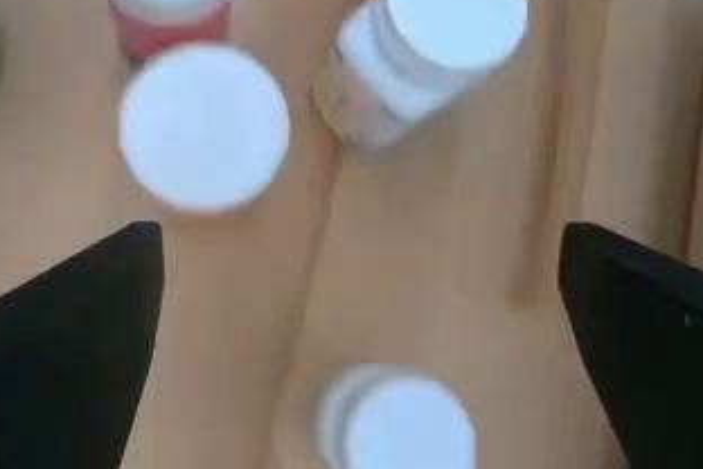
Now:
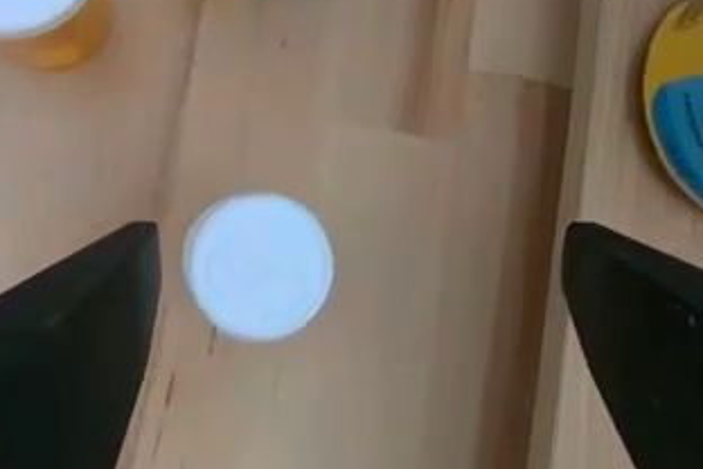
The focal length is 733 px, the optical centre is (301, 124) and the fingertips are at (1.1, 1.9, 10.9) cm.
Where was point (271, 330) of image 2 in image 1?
out of view
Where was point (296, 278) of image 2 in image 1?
[444, 462]
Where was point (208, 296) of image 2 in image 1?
out of view
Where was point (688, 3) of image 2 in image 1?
out of view
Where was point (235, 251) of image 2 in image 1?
[390, 432]
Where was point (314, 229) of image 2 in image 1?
[459, 412]
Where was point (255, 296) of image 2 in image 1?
out of view
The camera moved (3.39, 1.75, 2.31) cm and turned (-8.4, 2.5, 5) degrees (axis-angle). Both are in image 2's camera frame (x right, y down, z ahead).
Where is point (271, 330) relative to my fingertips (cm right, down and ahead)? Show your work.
Same point in image 1: out of view, so can't triangulate
Estimated depth: about 16.5 cm
Right of the camera = (x - centre x) * depth / focal length = (271 - 301) * 16.5 / 733 = -0.7 cm
Down from the camera = (y - centre y) * depth / focal length = (330 - 124) * 16.5 / 733 = 4.6 cm
From the fingertips = (right, down, depth) - fingertips = (-0.7, 4.6, 16.5) - (1.1, 1.9, 10.9) = (-1.8, 2.7, 5.6) cm
Would closing now pinch that exact spot? no
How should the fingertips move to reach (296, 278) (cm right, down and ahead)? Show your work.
Same point in image 1: (444, 462)
Lens distortion: small
Corrected for the turn = (444, 462) rotated by (8.4, -2.5, -5) degrees = (427, 326)
Parallax in x = 427 - 296 = 131 px
Pixels from centre = 427 - 301 = 126 px
Depth = (focal length * move right - pixels from centre * move ahead) / parallax = (733 * 3.39 - 126 * 2.31) / 131 = (2484.87 - 291.06) / 131 = 2193.81 / 131 = 16.7 cm
Right of the camera = (x - centre x) * depth / focal length = (296 - 301) * 16.7 / 733 = -0.1 cm
Down from the camera = (y - centre y) * depth / focal length = (278 - 124) * 16.7 / 733 = 3.5 cm
From the fingertips = (right, down, depth) - fingertips = (-0.1, 3.5, 16.7) - (1.1, 1.9, 10.9) = (-1.2, 1.6, 5.8) cm
Would closing now pinch that exact spot? no
